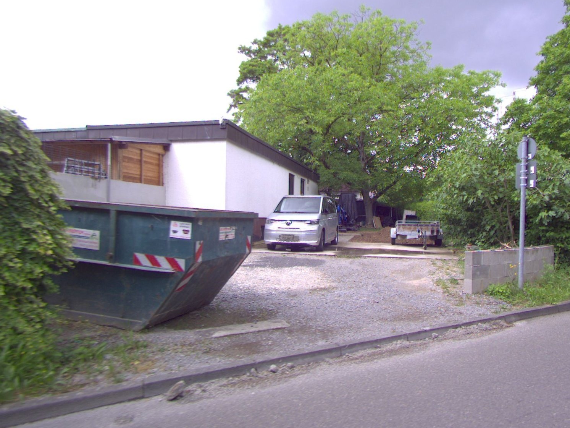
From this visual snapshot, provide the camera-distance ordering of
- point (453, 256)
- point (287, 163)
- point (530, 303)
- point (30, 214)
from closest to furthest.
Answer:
point (30, 214) < point (530, 303) < point (453, 256) < point (287, 163)

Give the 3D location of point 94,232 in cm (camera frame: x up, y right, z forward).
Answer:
(-22, -230, 477)

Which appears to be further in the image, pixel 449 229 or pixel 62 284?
pixel 449 229

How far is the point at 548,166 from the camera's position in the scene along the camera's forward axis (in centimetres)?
865

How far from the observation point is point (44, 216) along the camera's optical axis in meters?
4.19

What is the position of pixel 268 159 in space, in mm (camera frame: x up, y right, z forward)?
(2257, -669, 16249)

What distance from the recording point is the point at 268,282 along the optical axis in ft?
25.3

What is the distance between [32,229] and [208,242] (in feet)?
5.82

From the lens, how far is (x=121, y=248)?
15.6ft

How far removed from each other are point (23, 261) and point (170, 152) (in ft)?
30.5

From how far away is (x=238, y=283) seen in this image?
7529 mm

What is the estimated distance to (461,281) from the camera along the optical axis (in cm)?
689

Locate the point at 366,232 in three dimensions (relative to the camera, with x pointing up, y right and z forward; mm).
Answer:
(-965, 4508, 20401)

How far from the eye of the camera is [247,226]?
5953mm

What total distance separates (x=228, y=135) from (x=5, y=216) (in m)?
9.04

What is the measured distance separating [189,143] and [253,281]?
6.17 metres

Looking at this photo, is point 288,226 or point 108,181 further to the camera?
point 288,226

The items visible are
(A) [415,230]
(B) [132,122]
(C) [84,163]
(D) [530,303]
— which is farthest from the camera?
(A) [415,230]

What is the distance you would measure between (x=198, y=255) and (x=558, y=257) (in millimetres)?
9226

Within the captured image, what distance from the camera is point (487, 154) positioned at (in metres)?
9.52

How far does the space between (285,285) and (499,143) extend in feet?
21.6

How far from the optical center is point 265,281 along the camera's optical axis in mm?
7800
